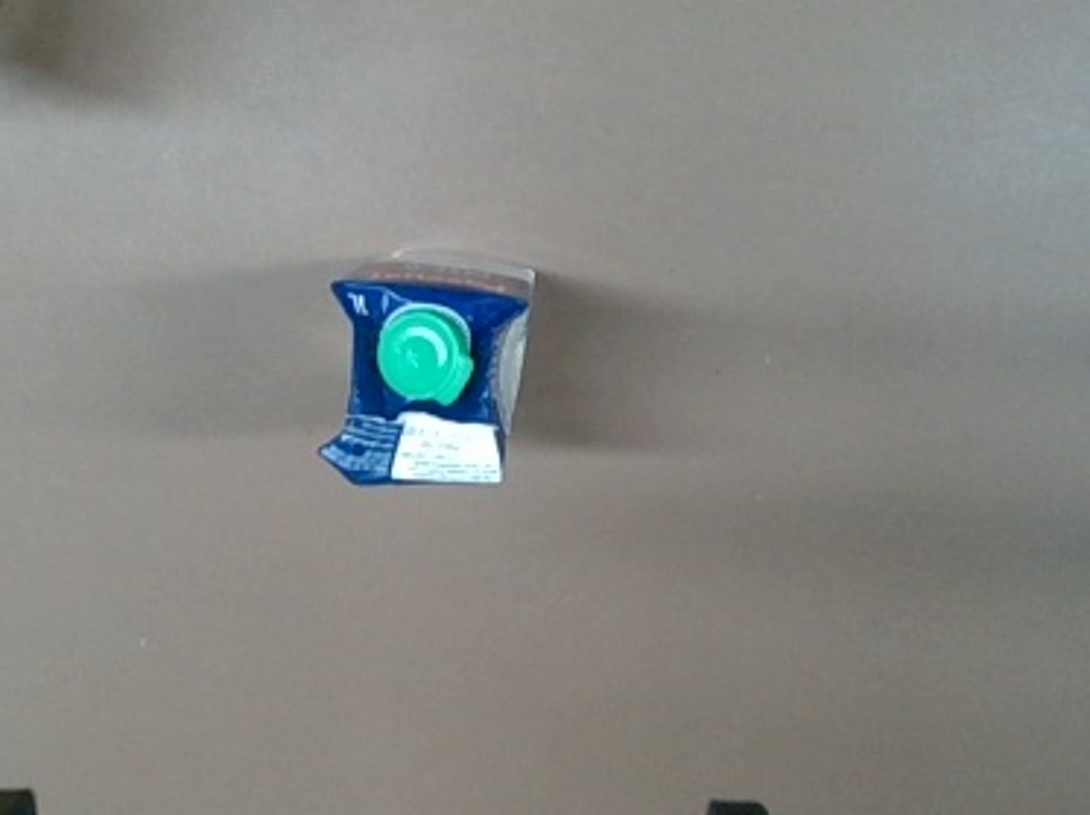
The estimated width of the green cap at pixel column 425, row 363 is 1.2 in.
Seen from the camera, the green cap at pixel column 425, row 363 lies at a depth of 15.5 in.
